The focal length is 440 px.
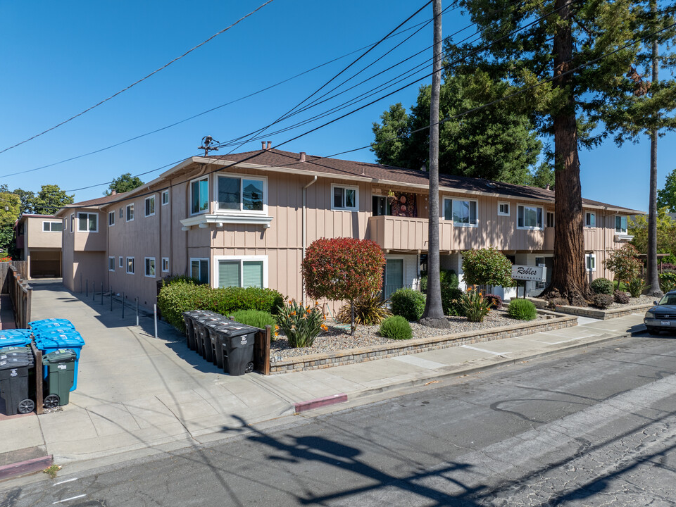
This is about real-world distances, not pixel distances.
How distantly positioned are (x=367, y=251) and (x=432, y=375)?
4133 mm

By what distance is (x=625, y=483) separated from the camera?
510 cm

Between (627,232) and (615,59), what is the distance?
19.4 m

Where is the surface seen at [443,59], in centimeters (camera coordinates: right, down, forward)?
(474, -868, 1948)

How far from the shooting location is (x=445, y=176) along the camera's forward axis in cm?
2481

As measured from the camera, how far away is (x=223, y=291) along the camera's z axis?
1341 centimetres

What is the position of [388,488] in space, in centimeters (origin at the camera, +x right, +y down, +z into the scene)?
(58, 271, 502)

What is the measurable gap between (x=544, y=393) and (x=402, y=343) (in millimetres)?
4186

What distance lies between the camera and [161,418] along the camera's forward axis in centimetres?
734

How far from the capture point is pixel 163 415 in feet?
24.4

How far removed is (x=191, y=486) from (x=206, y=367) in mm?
5348

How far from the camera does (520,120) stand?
96.9 ft

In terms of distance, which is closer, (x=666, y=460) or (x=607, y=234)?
(x=666, y=460)

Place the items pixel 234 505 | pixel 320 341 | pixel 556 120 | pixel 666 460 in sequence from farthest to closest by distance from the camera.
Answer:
pixel 556 120 → pixel 320 341 → pixel 666 460 → pixel 234 505

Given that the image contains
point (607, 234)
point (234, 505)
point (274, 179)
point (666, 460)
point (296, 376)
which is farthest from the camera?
point (607, 234)

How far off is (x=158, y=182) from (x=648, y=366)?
17.9m

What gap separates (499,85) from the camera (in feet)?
59.4

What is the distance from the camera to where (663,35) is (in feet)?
59.0

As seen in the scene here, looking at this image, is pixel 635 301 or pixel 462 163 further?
pixel 462 163

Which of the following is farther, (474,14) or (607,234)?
(607,234)

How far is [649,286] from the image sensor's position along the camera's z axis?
26.4 m

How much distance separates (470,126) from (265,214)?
22243 millimetres

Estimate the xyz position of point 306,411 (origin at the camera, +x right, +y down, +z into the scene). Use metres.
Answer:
(-0.57, 2.86, 7.89)
